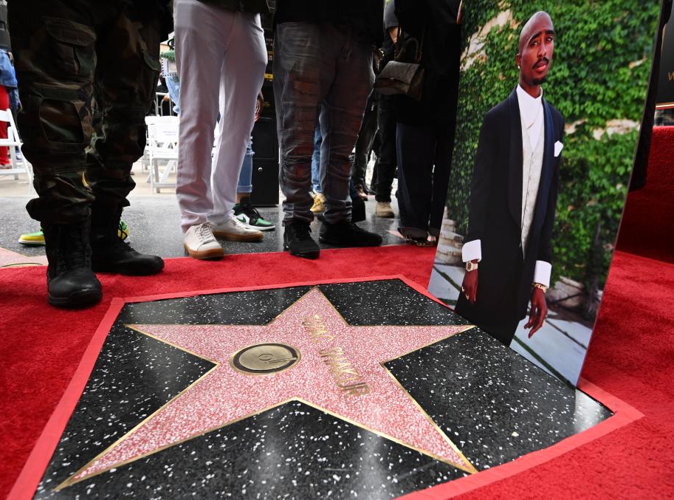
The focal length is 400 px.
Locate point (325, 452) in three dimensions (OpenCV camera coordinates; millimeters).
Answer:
(-18, 304, 605)

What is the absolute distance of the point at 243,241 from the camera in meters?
1.96

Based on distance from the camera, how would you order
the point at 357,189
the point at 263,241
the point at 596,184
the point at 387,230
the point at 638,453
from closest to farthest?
the point at 638,453 → the point at 596,184 → the point at 263,241 → the point at 387,230 → the point at 357,189

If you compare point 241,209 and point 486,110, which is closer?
point 486,110

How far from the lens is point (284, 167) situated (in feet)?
5.72

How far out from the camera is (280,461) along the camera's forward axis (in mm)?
585

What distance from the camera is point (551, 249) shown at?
834 millimetres

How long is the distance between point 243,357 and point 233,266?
28.2 inches

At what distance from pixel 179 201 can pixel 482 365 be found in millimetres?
1347

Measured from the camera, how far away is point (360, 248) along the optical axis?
189cm

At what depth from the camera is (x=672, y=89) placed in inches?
87.3

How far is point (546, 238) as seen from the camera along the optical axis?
84 centimetres

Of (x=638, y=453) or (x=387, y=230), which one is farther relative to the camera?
(x=387, y=230)

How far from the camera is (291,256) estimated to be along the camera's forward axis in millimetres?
1695

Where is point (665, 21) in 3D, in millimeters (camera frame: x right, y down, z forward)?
(708, -493, 864)

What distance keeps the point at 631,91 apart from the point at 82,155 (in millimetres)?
1274

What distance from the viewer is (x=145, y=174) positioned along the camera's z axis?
6.02 metres

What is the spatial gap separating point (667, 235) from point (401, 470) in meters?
1.90

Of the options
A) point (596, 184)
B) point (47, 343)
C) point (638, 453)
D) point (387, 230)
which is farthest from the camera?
point (387, 230)

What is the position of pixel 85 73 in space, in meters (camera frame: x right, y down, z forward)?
(-0.67, -0.47, 1.08)

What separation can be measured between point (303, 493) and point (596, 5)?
95cm

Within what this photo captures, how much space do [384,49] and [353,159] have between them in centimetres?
108
